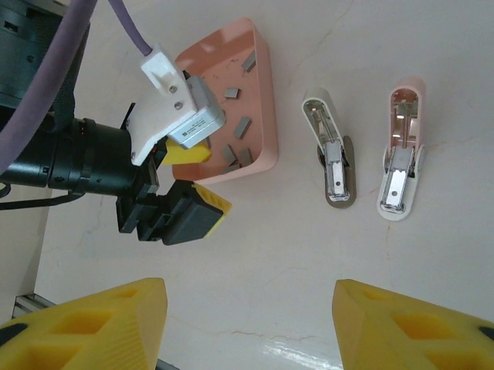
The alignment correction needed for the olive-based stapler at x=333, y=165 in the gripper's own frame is 0.08 m right and 0.04 m down.
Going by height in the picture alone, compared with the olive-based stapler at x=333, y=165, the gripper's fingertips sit lower.
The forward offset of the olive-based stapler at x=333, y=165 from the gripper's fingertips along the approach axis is 0.19 m.
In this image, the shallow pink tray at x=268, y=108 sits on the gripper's right.
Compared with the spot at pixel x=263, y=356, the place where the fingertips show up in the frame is higher.
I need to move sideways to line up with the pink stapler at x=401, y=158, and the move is 0.12 m right.
